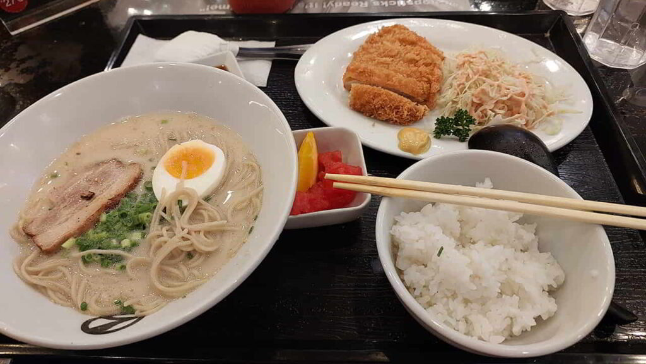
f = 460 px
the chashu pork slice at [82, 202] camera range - 27.8 centimeters
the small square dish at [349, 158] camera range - 32.5 centimeters
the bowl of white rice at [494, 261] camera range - 23.8 centimeters
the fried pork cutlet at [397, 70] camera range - 40.4 centimeters
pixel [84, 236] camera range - 26.6 centimeters
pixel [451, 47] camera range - 44.4 centimeters
